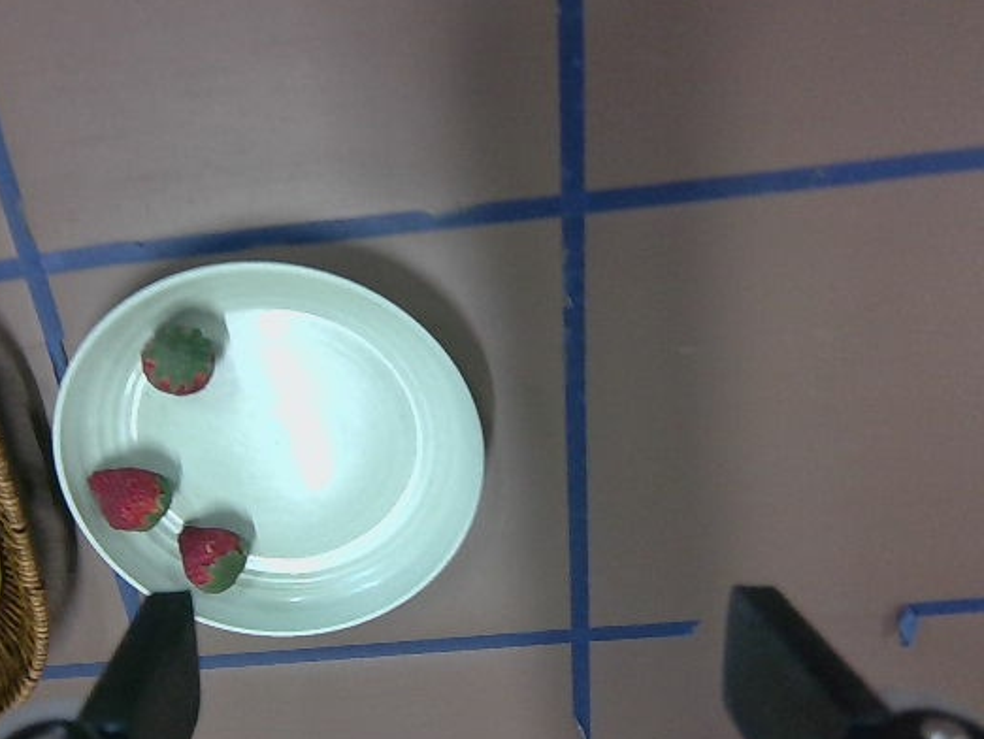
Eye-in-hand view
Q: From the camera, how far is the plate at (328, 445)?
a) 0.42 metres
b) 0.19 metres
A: a) 0.42 metres
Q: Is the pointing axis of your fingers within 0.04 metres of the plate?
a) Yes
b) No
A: b) No
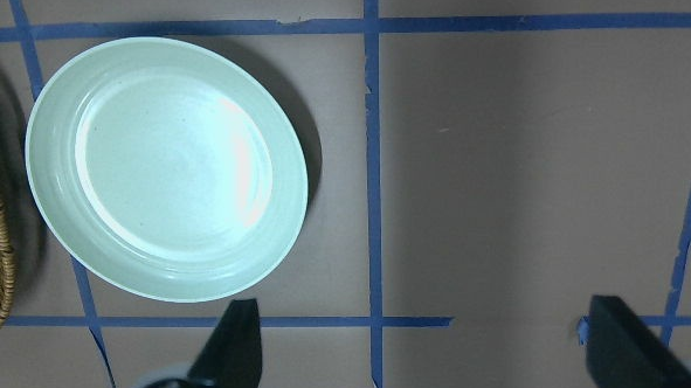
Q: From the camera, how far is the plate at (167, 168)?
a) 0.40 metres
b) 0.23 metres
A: a) 0.40 metres
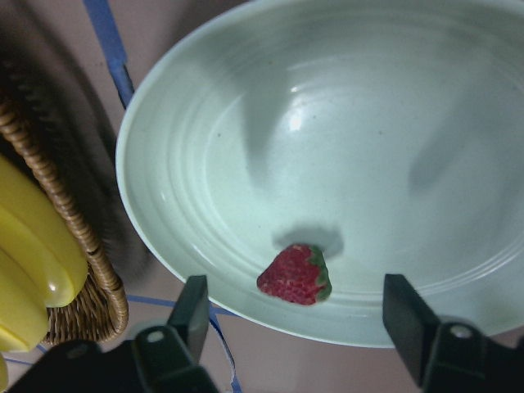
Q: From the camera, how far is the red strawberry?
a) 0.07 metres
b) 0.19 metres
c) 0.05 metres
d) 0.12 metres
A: b) 0.19 metres
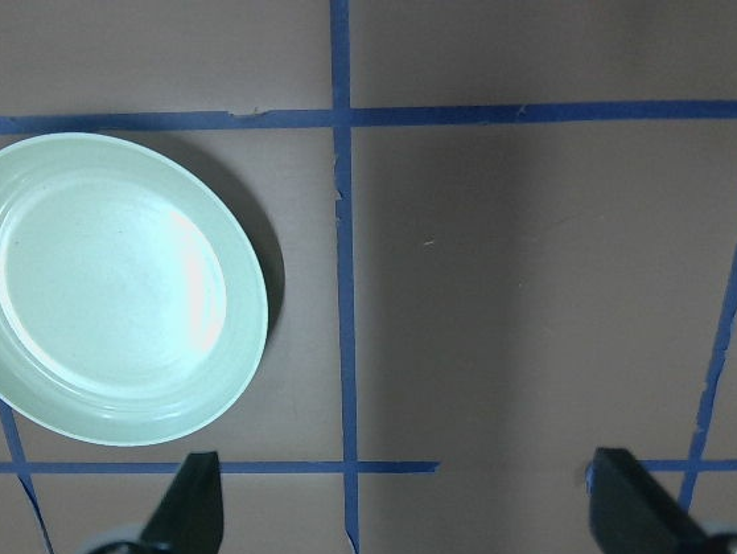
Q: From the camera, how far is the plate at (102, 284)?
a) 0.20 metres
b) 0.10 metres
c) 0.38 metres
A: c) 0.38 metres
